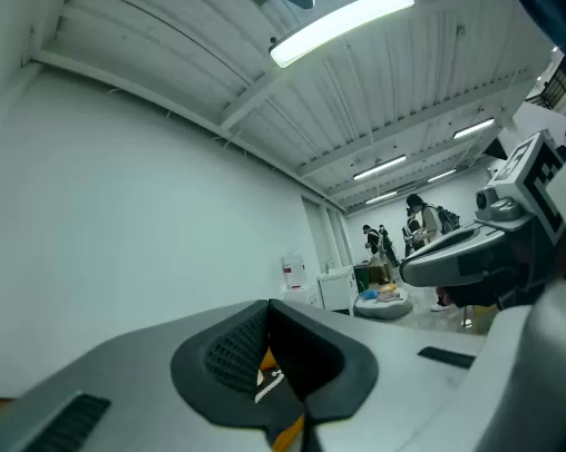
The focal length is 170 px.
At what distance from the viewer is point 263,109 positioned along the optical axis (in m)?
1.729

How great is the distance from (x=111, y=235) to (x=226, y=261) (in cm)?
100.3

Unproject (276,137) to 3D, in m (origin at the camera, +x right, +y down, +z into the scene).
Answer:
(-0.072, -1.262, 2.209)

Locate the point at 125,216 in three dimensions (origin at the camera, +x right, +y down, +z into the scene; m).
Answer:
(-1.093, -0.053, 0.886)

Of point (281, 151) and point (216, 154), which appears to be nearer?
point (216, 154)

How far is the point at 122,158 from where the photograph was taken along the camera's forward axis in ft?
2.936

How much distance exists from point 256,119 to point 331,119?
1016 millimetres

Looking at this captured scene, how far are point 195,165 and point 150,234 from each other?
83.0 cm

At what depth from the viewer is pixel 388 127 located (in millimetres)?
2224

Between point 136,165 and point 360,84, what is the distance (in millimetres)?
2453

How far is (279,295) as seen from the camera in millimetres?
2097

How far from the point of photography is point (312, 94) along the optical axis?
5.332 feet

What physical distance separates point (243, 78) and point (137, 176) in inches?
55.50

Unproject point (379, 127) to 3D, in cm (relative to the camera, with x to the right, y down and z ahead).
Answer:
(153.7, -151.2, 222.3)

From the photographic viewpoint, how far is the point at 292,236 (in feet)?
8.774

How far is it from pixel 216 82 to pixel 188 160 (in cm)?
89.3

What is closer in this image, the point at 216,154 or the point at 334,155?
the point at 216,154

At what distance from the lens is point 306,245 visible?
2983 millimetres

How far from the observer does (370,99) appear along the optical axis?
173.7 centimetres

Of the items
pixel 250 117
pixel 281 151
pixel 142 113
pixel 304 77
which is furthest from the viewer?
pixel 281 151

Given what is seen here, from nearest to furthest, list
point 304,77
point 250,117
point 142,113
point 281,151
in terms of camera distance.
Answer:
point 142,113 → point 304,77 → point 250,117 → point 281,151

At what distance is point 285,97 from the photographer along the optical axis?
1.623 metres

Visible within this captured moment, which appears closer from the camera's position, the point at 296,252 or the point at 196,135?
the point at 196,135
